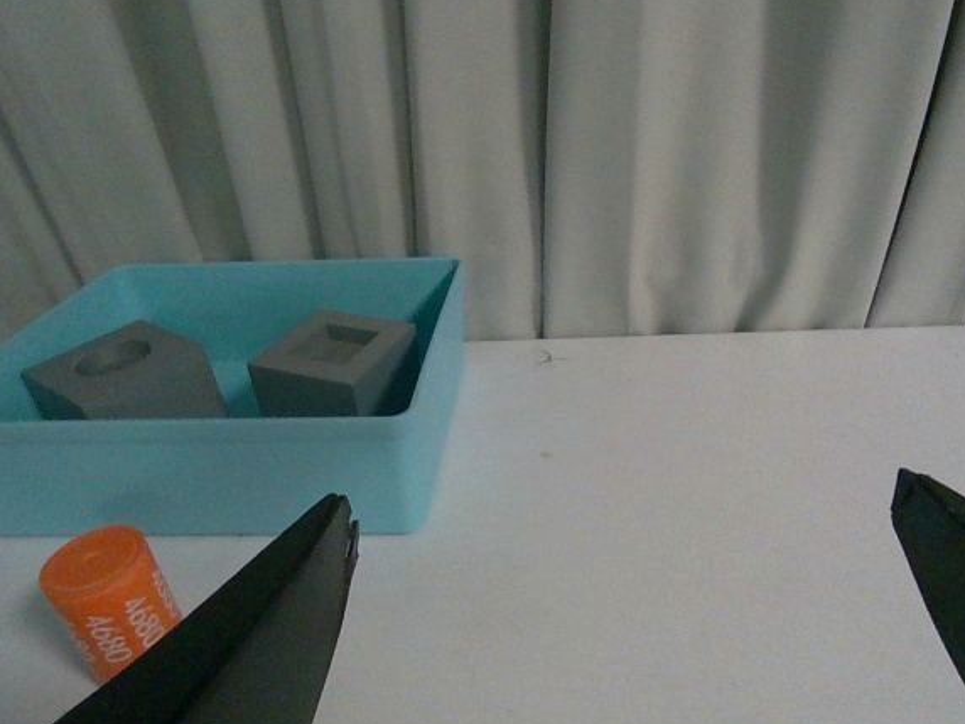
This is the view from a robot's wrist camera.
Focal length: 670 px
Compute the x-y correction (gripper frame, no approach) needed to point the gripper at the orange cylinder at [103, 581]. 22.0 centimetres to the left, 18.9 centimetres down.
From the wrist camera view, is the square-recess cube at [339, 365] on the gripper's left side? Yes.
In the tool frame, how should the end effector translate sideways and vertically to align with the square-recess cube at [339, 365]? 15.2 centimetres to the left, 17.9 centimetres down.
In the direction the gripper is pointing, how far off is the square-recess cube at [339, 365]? 33.1 centimetres.
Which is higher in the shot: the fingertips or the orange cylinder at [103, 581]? The fingertips.
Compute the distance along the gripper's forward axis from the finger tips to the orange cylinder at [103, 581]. 14.6 centimetres.
